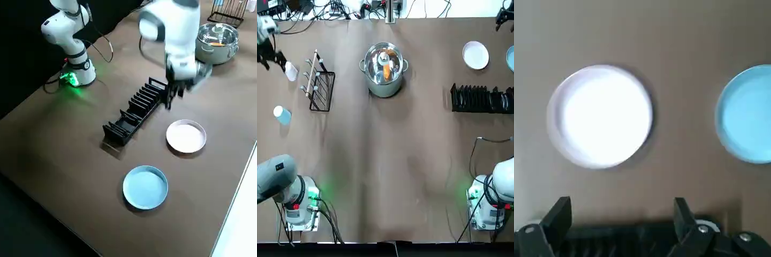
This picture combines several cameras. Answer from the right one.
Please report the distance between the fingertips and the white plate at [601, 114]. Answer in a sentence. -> Right now, the white plate at [601, 114] is 267 mm from the gripper tips.
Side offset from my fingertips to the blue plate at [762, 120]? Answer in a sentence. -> Lining my fingers up with the blue plate at [762, 120] takes a sideways move of 264 mm right.
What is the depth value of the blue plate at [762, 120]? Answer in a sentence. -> The blue plate at [762, 120] is at a depth of 413 mm.
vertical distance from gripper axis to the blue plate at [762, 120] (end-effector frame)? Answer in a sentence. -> For the arm to point straight at the blue plate at [762, 120], its up/down shift in the gripper's own frame is 42 mm up.
